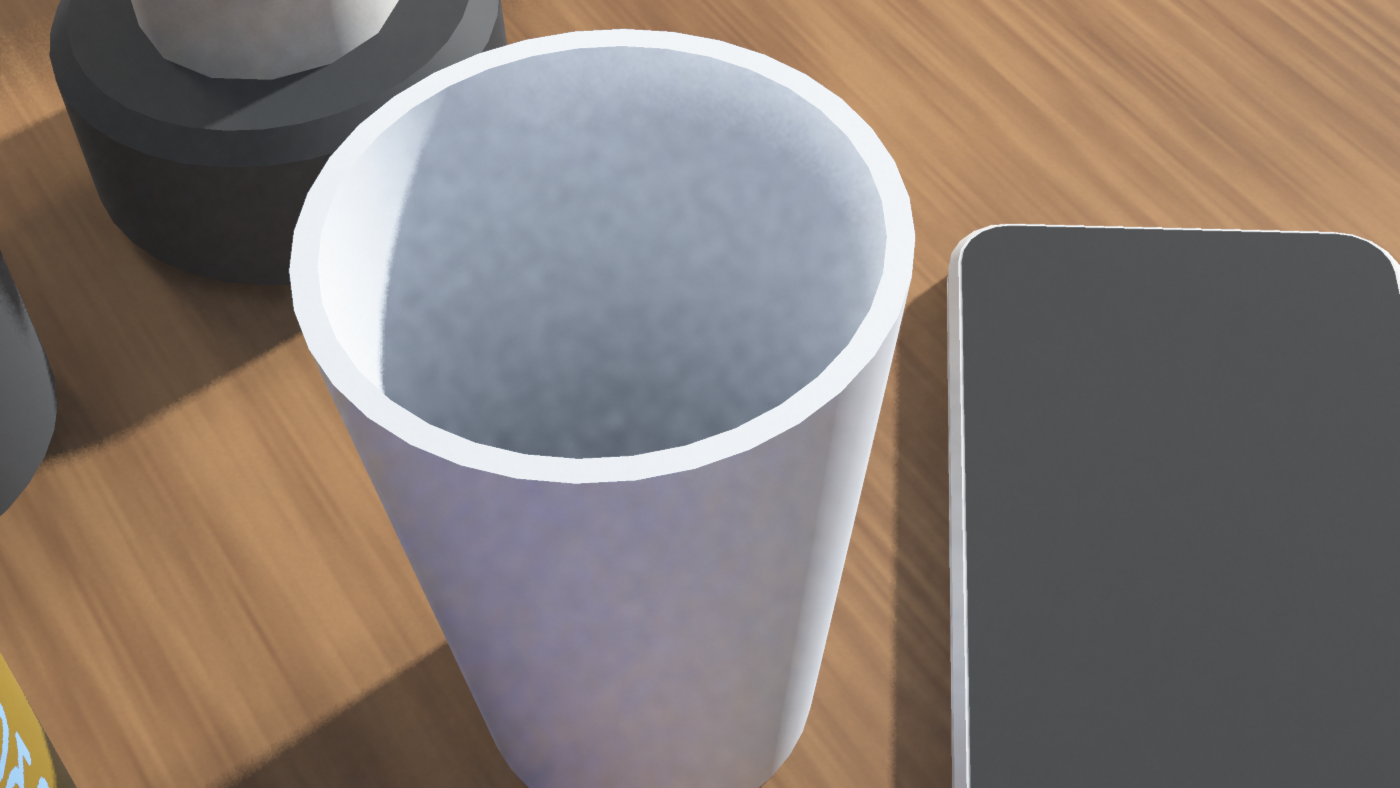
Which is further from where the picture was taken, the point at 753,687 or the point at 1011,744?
the point at 1011,744

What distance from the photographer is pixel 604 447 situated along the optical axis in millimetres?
281

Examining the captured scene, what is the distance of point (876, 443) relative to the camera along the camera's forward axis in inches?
12.28

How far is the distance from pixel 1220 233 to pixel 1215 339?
23 millimetres

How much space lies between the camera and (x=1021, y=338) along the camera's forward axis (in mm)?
314

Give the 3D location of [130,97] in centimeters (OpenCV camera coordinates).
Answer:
(-9.0, -4.7, 31.7)

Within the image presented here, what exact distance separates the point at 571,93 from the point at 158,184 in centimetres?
10.6

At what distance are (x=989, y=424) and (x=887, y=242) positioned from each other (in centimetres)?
9.5

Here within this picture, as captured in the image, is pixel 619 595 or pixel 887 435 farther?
pixel 887 435

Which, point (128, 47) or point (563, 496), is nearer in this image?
point (563, 496)

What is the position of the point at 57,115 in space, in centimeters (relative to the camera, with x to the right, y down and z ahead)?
(-11.7, -5.1, 36.7)

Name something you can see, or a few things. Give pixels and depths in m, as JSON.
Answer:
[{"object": "cup", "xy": [616, 328], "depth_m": 0.266}]

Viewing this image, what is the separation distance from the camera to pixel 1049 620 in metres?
0.28

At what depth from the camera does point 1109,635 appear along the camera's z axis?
0.914 ft

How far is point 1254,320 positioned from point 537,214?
12.5cm

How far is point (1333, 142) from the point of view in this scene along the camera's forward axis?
1.151ft

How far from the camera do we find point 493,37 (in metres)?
0.33

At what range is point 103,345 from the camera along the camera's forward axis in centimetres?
33.1
